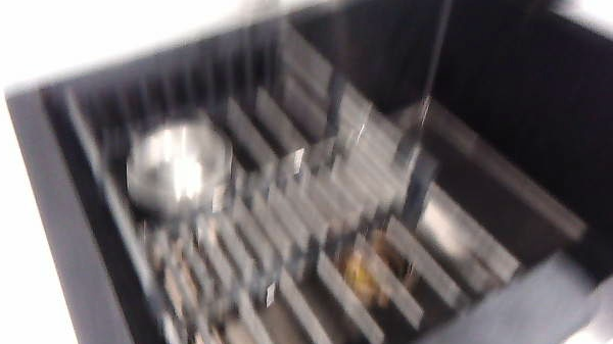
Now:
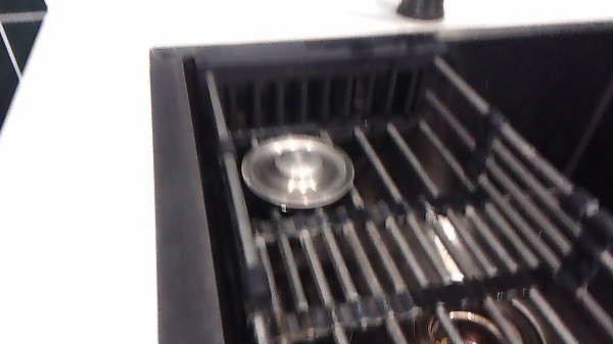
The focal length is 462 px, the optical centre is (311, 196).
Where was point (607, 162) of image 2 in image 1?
[457, 72]
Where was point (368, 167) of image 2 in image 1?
[247, 137]
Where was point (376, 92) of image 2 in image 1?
[236, 65]
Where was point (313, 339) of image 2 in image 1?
[225, 311]
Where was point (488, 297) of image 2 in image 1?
[359, 235]
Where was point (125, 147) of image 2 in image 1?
[5, 197]
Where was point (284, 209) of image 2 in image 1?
[176, 202]
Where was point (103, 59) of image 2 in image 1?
out of view
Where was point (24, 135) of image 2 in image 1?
out of view
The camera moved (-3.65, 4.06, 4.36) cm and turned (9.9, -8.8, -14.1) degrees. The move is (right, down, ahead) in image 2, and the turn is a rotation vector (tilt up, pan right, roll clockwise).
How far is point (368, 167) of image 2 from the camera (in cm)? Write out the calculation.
Same point in image 1: (247, 137)
Lens distortion: small
With the camera's turn undone = (247, 137) rotated by (-9.9, 8.8, 14.1) degrees = (324, 212)
Parallax in y = 212 - 167 = 45 px
Pixels from centre = 212 - 196 = 16 px
Depth = (focal length * move down - pixels from centre * move ahead) / parallax = (462 * 4.06 - 16 * 4.36) / 45 = (1875.72 - 69.76) / 45 = 1805.96 / 45 = 40.1 cm
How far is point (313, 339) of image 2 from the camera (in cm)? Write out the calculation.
Same point in image 1: (225, 311)
Lens distortion: small
With the camera's turn undone = (225, 311) rotated by (-9.9, 8.8, 14.1) degrees = (257, 379)
Parallax in x = 257 - 313 = -56 px
Pixels from centre = 257 - 311 = -54 px
Depth = (focal length * move right - pixels from centre * move ahead) / parallax = (462 * (-3.65) - (-54) * 4.36) / (-56) = (-1686.3 - (-235.44)) / (-56) = -1450.86 / (-56) = 25.9 cm
